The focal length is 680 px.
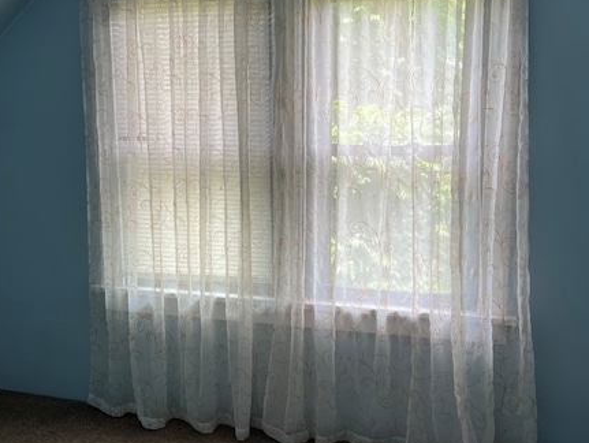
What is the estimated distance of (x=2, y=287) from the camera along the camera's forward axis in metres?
3.55

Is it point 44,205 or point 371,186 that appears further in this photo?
point 44,205

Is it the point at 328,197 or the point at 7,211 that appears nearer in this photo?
the point at 328,197

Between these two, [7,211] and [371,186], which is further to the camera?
[7,211]

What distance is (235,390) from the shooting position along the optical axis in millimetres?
3024

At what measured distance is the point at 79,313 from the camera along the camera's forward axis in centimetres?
341

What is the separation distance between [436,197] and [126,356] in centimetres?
164

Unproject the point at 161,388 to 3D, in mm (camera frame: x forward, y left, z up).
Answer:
(3148, 613, -775)

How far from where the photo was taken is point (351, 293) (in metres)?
2.88

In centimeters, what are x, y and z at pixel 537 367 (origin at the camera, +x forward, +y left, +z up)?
(275, -98, -59)

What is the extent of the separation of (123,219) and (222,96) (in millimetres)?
733

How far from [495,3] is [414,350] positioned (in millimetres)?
1385

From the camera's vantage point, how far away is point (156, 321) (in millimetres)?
3120

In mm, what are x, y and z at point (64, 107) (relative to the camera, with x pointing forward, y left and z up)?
(3265, 1094, 543)

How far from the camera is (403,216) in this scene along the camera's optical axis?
109 inches

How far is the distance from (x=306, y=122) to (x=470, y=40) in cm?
71

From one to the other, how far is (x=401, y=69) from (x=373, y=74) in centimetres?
11

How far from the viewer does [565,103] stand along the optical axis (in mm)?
2608

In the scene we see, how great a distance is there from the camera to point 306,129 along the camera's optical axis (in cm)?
281

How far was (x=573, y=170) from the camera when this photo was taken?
263 centimetres

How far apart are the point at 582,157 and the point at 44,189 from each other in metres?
2.46
